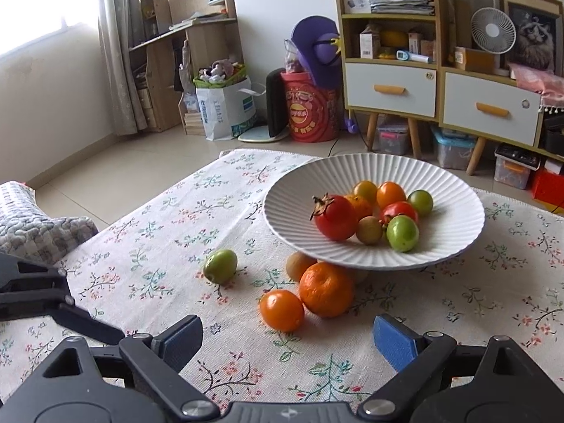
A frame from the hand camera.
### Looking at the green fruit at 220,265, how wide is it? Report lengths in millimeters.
I'd say 27 mm.

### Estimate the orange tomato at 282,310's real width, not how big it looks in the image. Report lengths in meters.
Something like 0.032 m.

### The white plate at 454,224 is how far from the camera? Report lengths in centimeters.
About 24.4 cm from the camera.

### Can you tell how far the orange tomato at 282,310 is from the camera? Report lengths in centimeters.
20.9 cm or so.

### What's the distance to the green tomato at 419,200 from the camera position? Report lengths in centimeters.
Approximately 26.8 cm.

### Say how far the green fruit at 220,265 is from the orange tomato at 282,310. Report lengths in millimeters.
It's about 79 mm.

